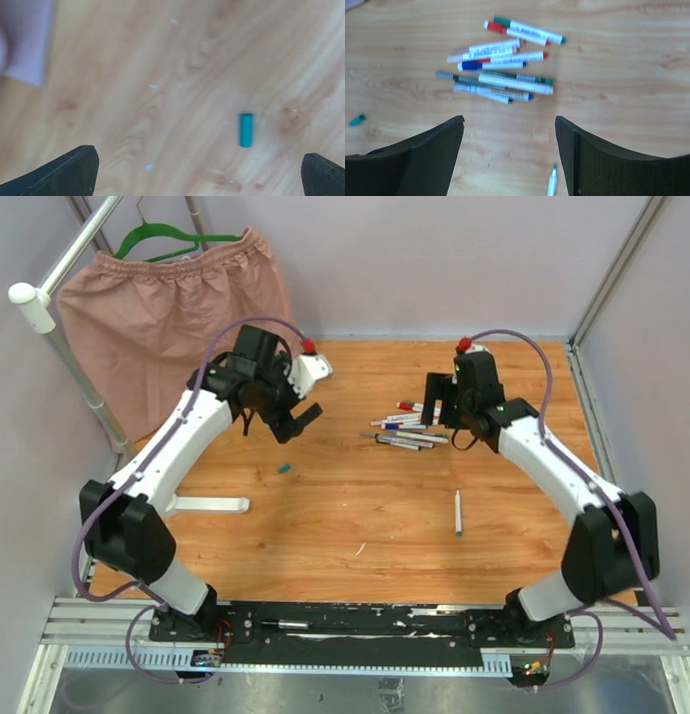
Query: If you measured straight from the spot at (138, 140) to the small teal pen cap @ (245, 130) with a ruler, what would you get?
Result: 11 cm.
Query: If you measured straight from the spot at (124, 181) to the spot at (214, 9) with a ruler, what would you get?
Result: 20 cm.
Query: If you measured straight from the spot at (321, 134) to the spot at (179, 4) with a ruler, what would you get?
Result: 17 cm.
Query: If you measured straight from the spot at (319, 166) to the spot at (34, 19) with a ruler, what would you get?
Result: 32 cm.
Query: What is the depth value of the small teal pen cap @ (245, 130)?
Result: 32 cm.
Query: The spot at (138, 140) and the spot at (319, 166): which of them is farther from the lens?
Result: The spot at (138, 140).
